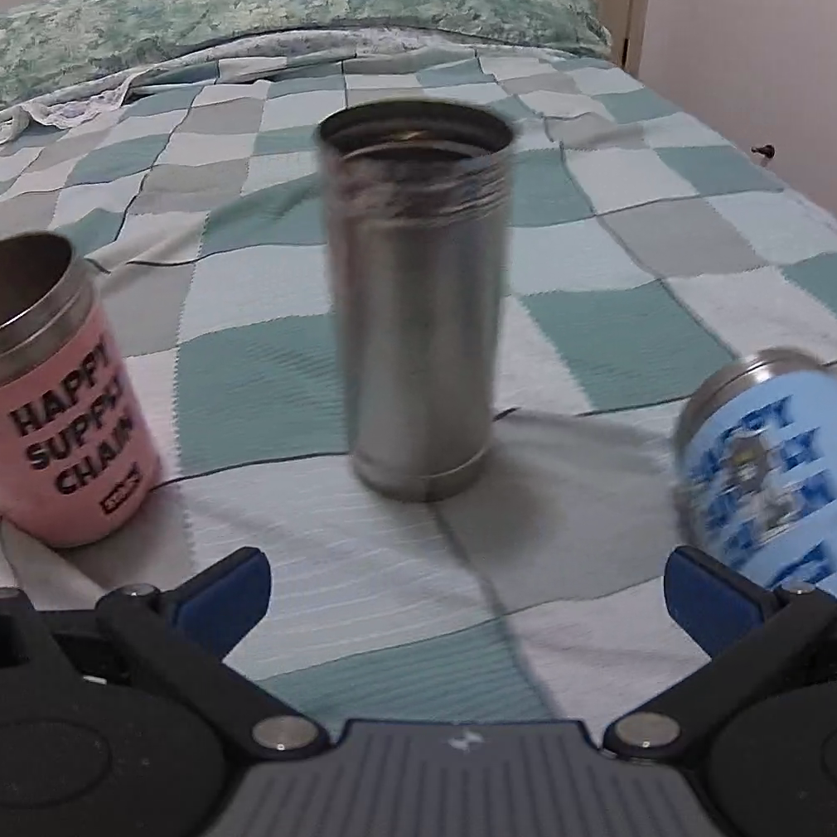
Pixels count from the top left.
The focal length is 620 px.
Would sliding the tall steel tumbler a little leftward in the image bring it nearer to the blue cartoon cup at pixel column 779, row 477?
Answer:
no
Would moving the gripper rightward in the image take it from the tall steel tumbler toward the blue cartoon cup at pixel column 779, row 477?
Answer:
yes
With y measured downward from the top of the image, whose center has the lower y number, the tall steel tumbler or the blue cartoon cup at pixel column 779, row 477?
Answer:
the tall steel tumbler
